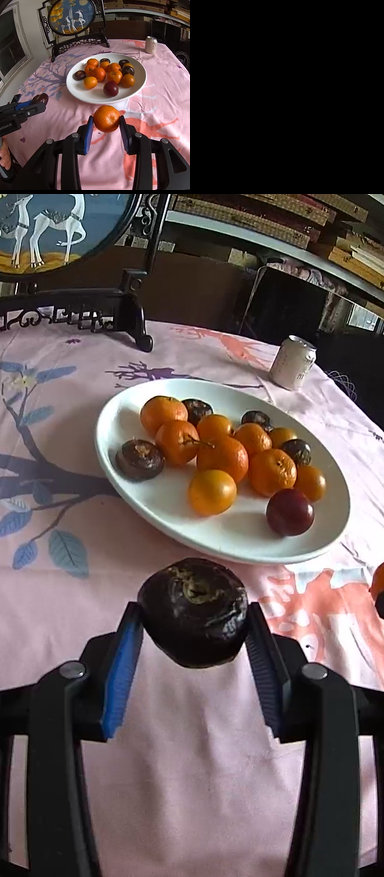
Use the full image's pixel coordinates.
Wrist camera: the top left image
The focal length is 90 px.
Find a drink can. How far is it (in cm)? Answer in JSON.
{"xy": [151, 45], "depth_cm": 37.0}
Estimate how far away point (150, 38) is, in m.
0.356
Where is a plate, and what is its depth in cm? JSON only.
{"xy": [76, 90], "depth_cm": 25.4}
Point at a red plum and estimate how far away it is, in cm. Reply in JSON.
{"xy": [111, 89], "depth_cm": 21.4}
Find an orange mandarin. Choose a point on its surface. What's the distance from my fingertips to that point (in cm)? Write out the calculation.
Where the fingertips would meet: at (108, 120), depth ≈ 12.9 cm
Orange mandarin: at (106, 118), depth ≈ 11.3 cm
Ahead = object depth - fingertip depth = 11.3 - 12.9 = -1.6 cm
Right of the fingertips ≈ -0.2 cm
Down from the fingertips ≈ -0.6 cm
Total distance = √(ahead² + right² + down²) = √((-1.6)² + (-0.2)² + (-0.6)²) = 1.7 cm
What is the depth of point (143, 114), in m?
0.197
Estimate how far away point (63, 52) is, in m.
0.531
